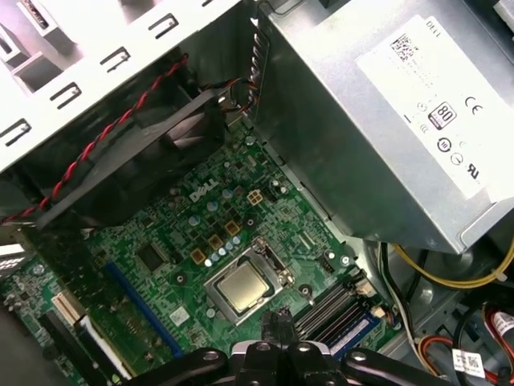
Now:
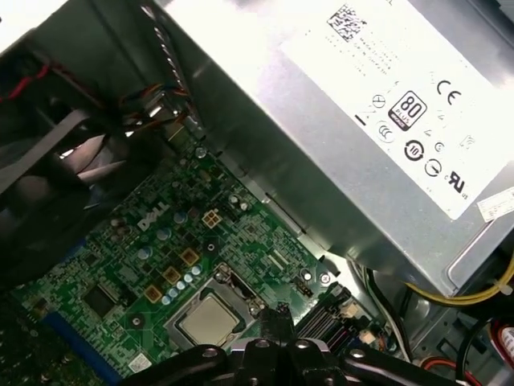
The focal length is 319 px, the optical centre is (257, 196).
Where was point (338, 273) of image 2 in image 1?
[356, 257]
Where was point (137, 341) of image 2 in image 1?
[179, 296]
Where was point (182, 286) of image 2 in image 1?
[223, 252]
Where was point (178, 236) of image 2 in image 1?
[223, 209]
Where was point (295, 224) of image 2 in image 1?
[323, 211]
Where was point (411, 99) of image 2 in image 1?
[445, 107]
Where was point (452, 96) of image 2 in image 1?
[476, 108]
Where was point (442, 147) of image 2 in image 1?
[465, 145]
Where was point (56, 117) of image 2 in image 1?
[191, 93]
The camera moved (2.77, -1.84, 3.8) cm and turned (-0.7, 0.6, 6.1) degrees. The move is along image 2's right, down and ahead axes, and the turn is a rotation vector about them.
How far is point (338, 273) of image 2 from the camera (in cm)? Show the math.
In image 1: (356, 257)
Lens distortion: small
Without the rotation = (356, 257) rotated by (0.7, -0.6, -6.1) degrees = (358, 242)
Parallax in y = 242 - 273 = -31 px
Pixels from centre = 242 - 196 = 46 px
Depth = (focal length * move down - pixels from centre * move ahead) / parallax = (319 * (-1.84) - 46 * 3.8) / (-31) = (-586.96 - 174.8) / (-31) = -761.76 / (-31) = 24.6 cm
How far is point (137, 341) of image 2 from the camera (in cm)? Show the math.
In image 1: (179, 296)
Lens distortion: small
Without the rotation = (179, 296) rotated by (0.7, -0.6, -6.1) degrees = (187, 300)
Parallax in x = 187 - 137 = 50 px
Pixels from centre = 187 - 257 = -70 px
Depth = (focal length * move right - pixels from centre * move ahead) / parallax = (319 * 2.77 - (-70) * 3.8) / 50 = (883.63 - (-266)) / 50 = 1149.63 / 50 = 23.0 cm
